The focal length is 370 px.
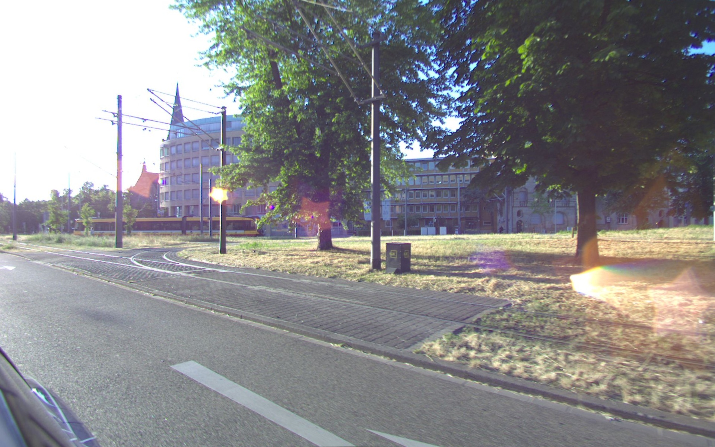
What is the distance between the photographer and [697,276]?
8428 mm

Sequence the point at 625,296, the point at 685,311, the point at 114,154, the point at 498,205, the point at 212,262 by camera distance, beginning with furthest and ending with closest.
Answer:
the point at 498,205
the point at 114,154
the point at 212,262
the point at 625,296
the point at 685,311

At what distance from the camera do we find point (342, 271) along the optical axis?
11.5 metres

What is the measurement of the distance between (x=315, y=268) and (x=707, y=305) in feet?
30.6

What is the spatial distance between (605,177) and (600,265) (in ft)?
7.68

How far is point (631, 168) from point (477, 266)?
4.59 meters

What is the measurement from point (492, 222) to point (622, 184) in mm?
67919

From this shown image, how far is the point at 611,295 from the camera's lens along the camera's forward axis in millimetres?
7159

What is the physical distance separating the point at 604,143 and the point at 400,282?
7857 mm

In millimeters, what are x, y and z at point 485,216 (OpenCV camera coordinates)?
(28412, -1200, 79237)

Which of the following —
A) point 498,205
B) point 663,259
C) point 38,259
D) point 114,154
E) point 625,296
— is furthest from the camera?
point 498,205

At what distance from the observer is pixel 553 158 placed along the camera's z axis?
1043 cm

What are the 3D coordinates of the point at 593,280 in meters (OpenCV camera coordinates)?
(5.58, 1.31, 8.58)

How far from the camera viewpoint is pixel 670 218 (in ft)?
251

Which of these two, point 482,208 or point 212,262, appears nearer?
point 212,262

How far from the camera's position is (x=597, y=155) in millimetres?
9875

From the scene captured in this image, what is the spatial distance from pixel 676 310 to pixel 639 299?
0.60 m

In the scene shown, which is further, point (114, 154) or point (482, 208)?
point (482, 208)

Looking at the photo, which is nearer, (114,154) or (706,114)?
(706,114)

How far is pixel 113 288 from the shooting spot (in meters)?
9.93

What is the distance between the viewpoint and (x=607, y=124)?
9.68 metres

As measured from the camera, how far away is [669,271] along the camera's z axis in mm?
9061

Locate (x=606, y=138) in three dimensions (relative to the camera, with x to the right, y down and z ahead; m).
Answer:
(6.55, -2.08, 9.55)
